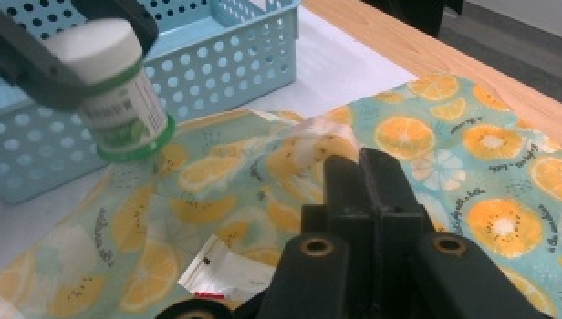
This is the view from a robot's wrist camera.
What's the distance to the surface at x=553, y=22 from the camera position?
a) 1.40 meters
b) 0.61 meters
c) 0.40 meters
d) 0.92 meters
a) 1.40 meters
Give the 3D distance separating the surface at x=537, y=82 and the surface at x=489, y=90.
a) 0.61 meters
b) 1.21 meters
b) 1.21 meters
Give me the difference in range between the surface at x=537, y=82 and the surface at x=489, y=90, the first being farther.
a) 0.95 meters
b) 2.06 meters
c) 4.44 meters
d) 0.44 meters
a) 0.95 meters
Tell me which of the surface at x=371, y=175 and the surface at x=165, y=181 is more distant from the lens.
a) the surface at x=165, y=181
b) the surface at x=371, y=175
a) the surface at x=165, y=181
